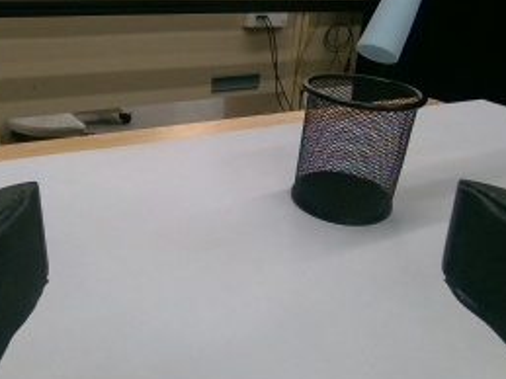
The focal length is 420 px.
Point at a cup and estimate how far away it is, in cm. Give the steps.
Position in the image: (360, 116)
Edges: (300, 144), (403, 155)
Size in pixels = sqrt((403 - 300)^2 + (155 - 144)^2) = 104 px
Real size ≈ 7.4 cm
Distance from the camera = focal length * real size / size in pixels = 420 * 7.4 / 104 = 29.9 cm
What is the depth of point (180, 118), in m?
2.255
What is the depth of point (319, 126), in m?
0.309
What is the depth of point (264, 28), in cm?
156.2
